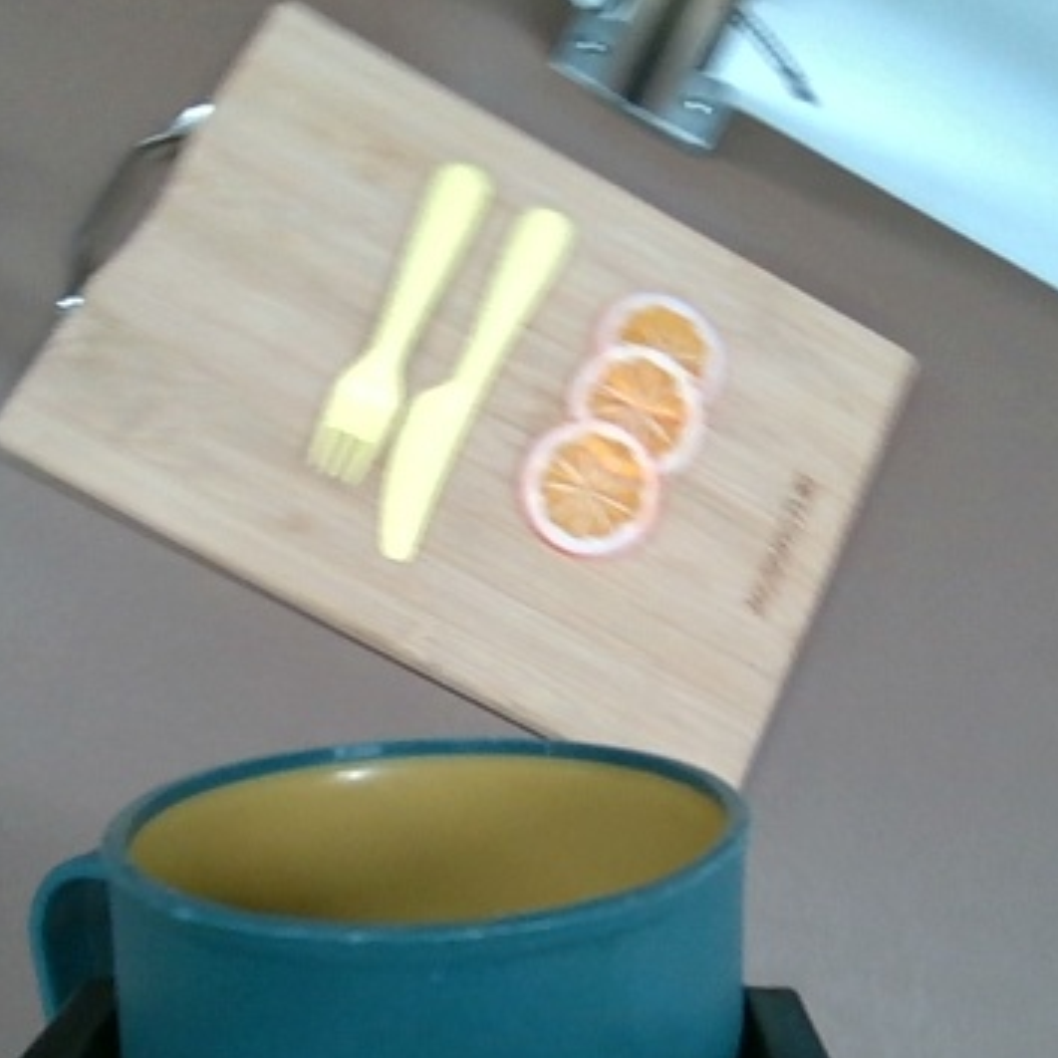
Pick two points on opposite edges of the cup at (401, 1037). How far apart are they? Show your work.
Physical size ≈ 6.8 cm
Edge pixels: (121, 1037), (739, 1037)
Apparent size = 739 - 121 = 618 px
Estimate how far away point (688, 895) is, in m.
0.118
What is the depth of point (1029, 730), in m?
0.526
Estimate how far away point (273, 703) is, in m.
0.460
